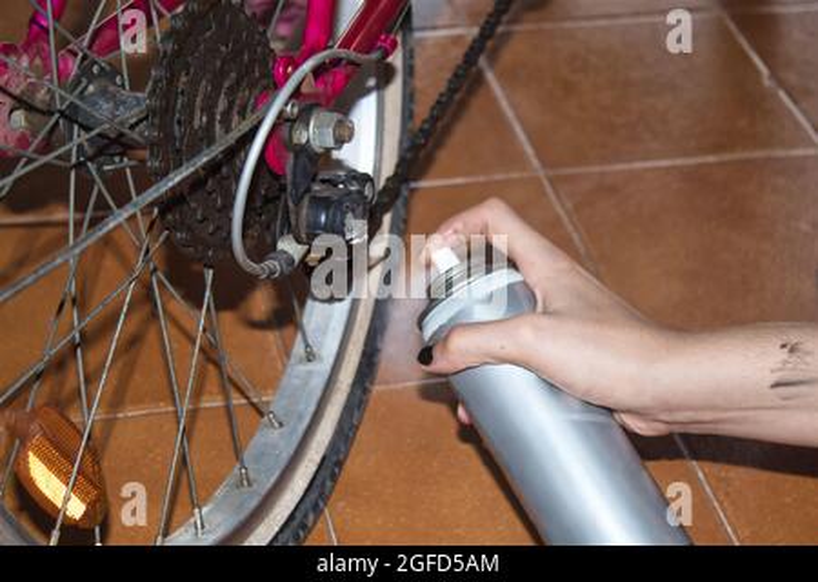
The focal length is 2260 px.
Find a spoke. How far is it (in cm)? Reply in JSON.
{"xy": [97, 395], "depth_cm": 129.3}
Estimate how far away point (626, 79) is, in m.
1.823
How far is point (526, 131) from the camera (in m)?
1.761
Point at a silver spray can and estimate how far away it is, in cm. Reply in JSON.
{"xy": [546, 426], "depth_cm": 121.5}
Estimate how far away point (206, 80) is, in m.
1.172
